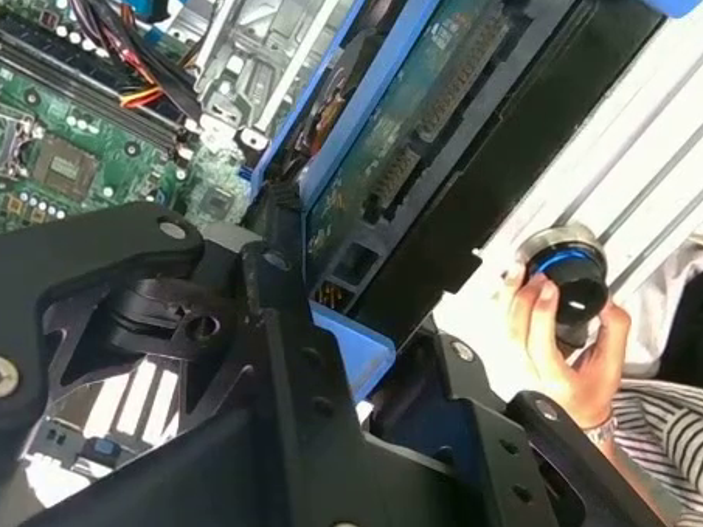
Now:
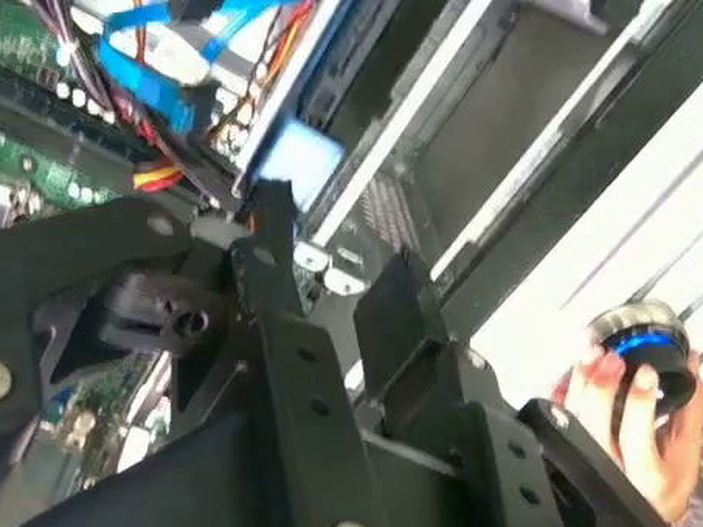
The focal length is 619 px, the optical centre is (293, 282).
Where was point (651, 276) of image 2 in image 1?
[572, 202]
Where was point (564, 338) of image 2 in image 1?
[499, 260]
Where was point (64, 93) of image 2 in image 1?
[63, 33]
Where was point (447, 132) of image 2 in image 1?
hidden
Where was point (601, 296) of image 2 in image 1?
[529, 221]
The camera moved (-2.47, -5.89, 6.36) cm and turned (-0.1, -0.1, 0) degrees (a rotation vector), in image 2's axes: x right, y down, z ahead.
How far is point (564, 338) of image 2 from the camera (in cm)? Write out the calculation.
Same point in image 1: (499, 260)
Lens distortion: small
Without the rotation = (499, 260) rotated by (0.1, 0.1, 0) degrees = (500, 259)
Parallax in y = 259 - 338 = -79 px
Pixels from centre = 259 - 282 = -23 px
Depth = (focal length * move down - pixels from centre * move ahead) / parallax = (619 * (-5.89) - (-23) * 6.36) / (-79) = (-3645.91 - (-146.28)) / (-79) = -3499.63 / (-79) = 44.3 cm
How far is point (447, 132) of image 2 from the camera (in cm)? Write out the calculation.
Same point in image 1: hidden, so can't triangulate
Depth by eye ≈ 34.0 cm
